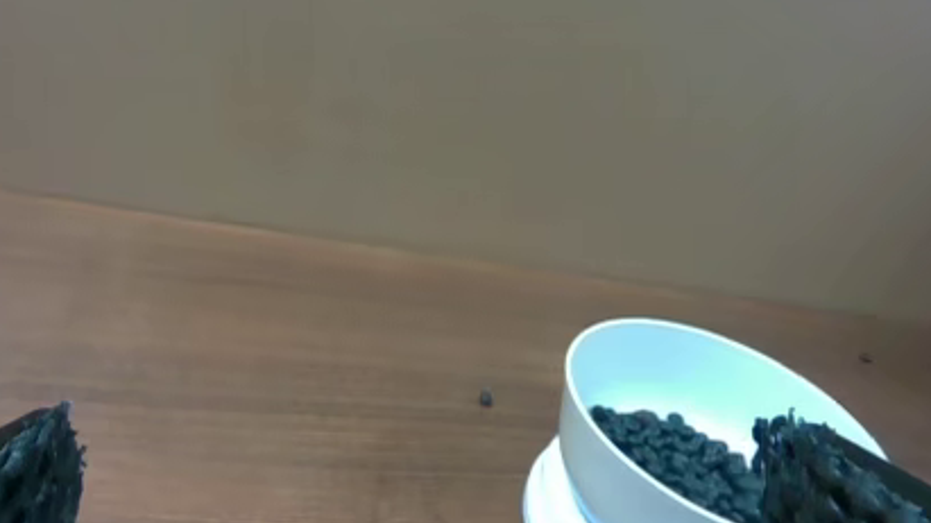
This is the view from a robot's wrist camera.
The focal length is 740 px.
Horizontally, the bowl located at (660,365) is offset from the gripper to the right.
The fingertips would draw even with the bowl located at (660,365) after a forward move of 11.1 inches.
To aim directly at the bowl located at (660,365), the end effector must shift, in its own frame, down.
